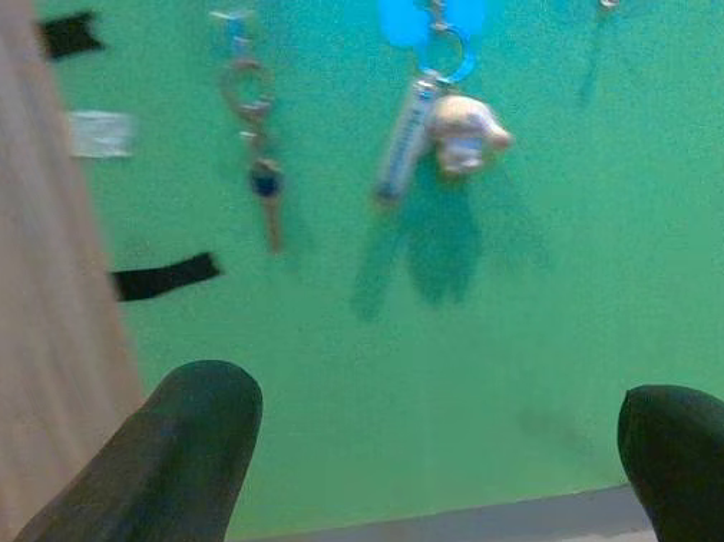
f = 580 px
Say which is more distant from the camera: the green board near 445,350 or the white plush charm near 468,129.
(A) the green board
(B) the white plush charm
A
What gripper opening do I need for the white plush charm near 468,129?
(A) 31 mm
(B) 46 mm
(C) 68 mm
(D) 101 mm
A
